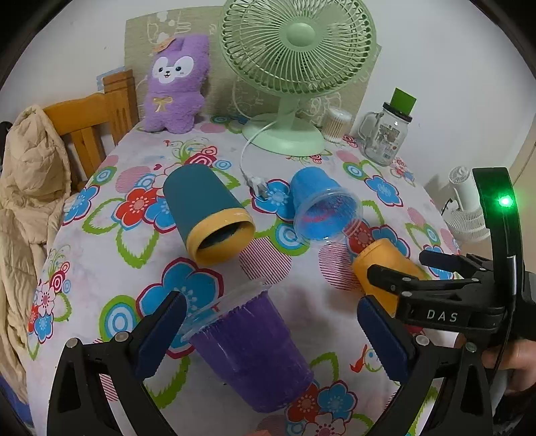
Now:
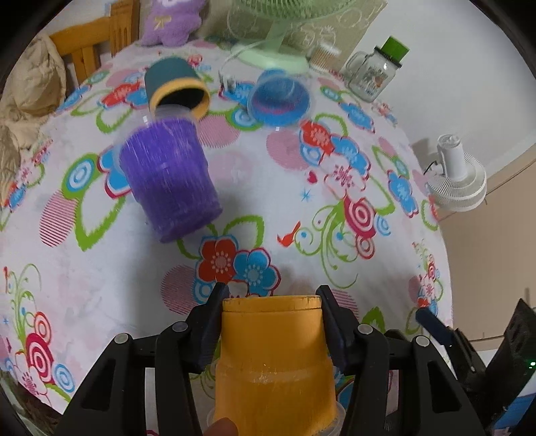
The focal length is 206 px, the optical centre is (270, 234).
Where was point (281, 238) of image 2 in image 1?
[354, 366]
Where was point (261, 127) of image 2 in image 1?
[310, 245]
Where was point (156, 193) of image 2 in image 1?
[252, 387]
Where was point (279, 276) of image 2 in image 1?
[356, 398]
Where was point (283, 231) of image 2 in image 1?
[354, 359]
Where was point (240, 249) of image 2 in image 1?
[321, 388]
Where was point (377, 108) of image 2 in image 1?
[394, 169]
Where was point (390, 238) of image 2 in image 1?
hidden
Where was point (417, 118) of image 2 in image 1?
[425, 159]
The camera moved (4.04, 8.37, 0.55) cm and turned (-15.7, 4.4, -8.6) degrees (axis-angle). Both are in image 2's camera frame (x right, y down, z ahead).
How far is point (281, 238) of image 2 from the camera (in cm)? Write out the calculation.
In image 1: (354, 366)
Lens distortion: too large to triangulate
Depth by eye ≈ 18.5 cm
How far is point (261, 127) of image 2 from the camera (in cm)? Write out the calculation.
In image 1: (310, 245)
Lens distortion: too large to triangulate
Depth by eye ≈ 22.8 cm
